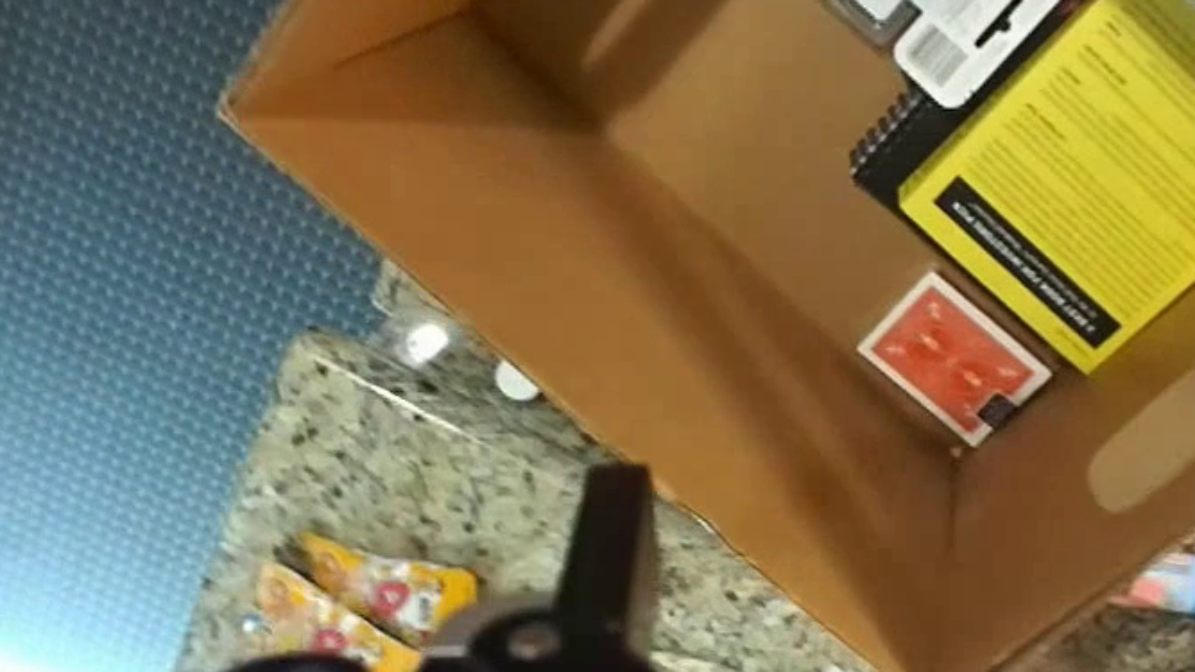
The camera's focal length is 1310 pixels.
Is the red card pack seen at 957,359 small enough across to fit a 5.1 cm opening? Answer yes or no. no
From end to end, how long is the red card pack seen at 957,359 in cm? 9.2
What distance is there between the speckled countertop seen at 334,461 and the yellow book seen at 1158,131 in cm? 47.9
